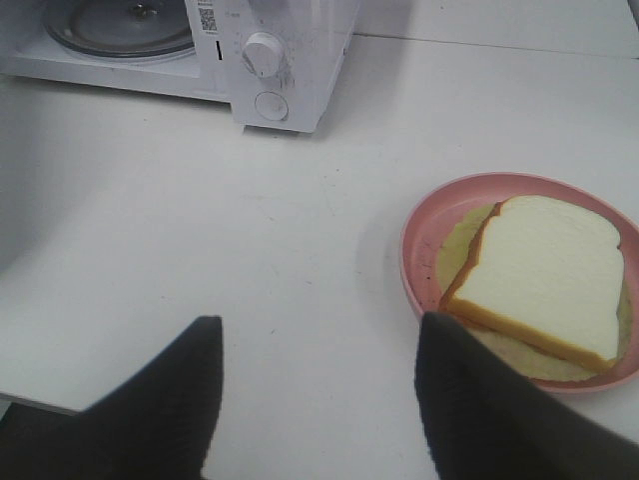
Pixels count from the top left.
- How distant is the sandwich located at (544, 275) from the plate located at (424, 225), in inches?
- Close to 4.5 in.
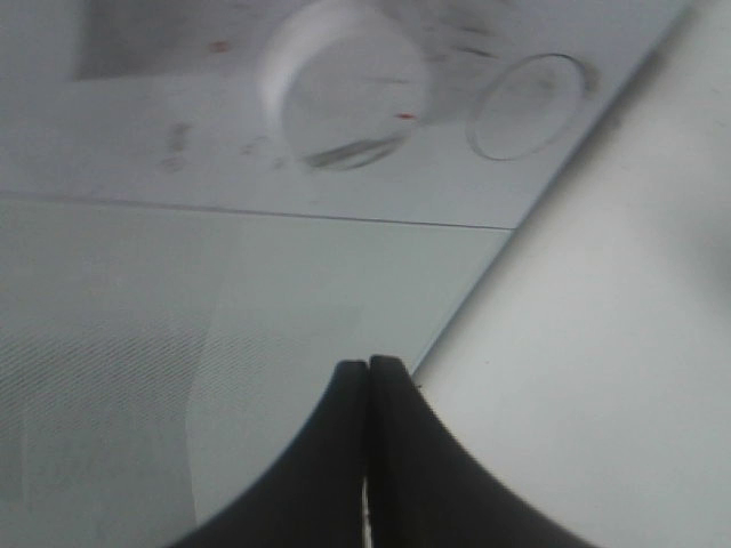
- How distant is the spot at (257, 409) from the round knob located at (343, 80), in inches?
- Close to 6.4 in.
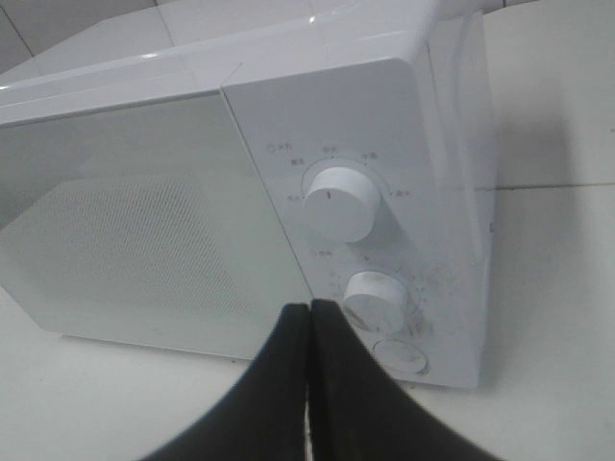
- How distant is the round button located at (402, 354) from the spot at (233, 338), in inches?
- Close to 5.5 in.
